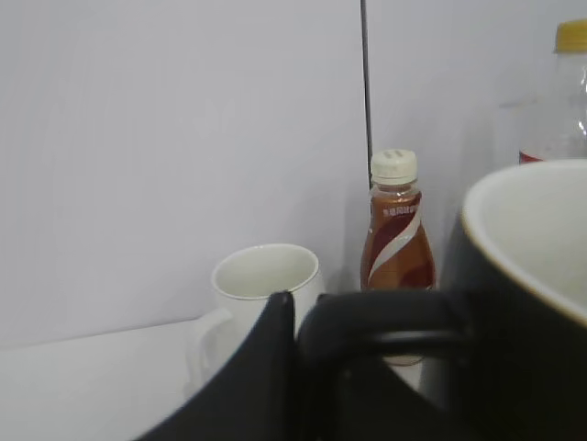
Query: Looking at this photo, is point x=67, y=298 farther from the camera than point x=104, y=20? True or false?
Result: true
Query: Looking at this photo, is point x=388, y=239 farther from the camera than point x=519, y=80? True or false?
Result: false
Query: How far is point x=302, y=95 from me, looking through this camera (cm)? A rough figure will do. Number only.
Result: 38
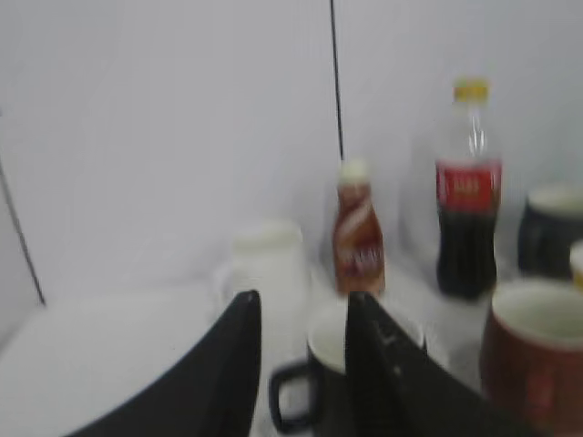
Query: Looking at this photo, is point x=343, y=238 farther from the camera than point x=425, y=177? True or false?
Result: false
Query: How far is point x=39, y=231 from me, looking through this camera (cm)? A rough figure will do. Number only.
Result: 56
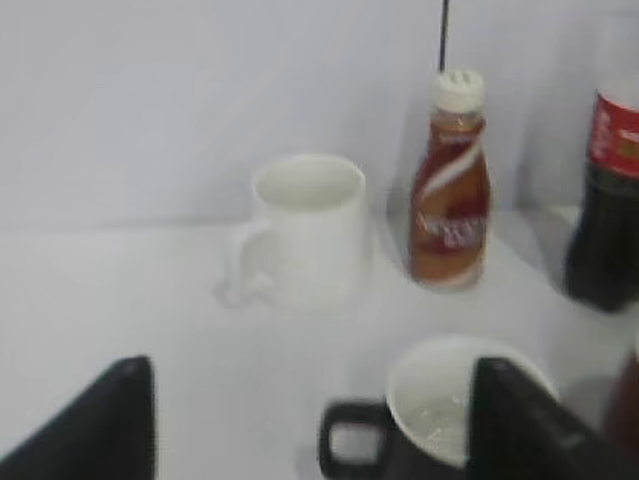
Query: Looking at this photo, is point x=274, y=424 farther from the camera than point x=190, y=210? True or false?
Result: false
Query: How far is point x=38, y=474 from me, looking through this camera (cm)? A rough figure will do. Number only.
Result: 8
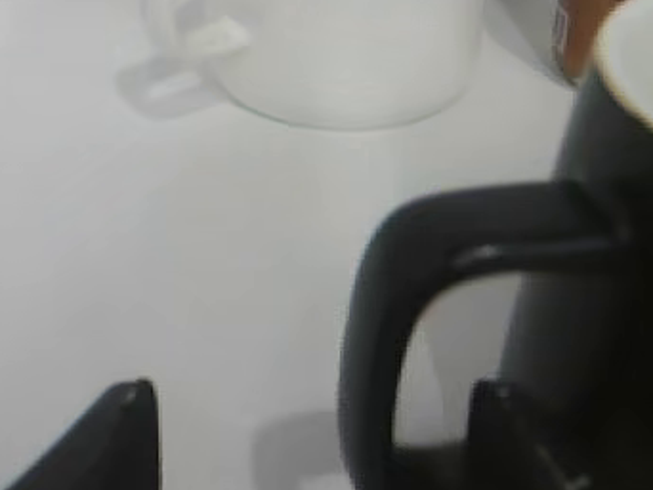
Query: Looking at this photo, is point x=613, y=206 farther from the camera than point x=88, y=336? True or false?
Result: false
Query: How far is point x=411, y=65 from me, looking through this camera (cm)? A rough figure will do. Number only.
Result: 28
